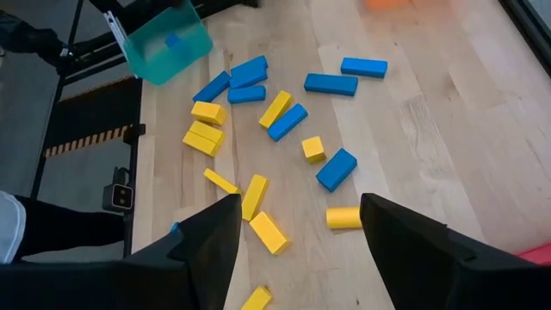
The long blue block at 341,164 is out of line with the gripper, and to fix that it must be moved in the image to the left.
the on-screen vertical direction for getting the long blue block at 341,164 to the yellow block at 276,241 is down
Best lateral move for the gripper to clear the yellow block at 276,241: right.
